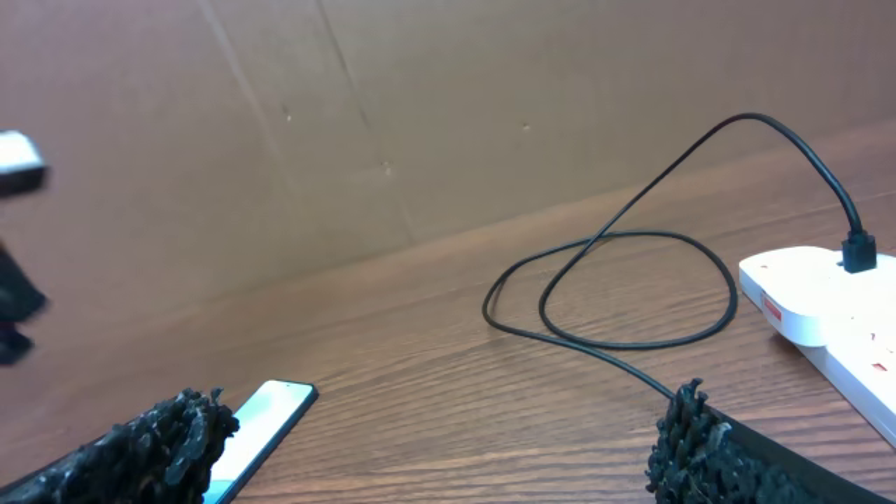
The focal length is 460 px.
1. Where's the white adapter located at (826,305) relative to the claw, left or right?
Right, I think.
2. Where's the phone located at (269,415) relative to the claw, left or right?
Left, I think.
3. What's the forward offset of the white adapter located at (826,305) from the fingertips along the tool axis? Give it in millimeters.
Something like 146 millimeters.
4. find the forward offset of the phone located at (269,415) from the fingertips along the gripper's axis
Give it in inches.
Approx. 9.3 inches.
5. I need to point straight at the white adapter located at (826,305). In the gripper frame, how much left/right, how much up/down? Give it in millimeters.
Go 213 millimeters to the right and 62 millimeters down.
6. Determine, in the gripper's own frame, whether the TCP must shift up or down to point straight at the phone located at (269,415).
For pointing at the phone located at (269,415), the required vertical shift in gripper coordinates is down.
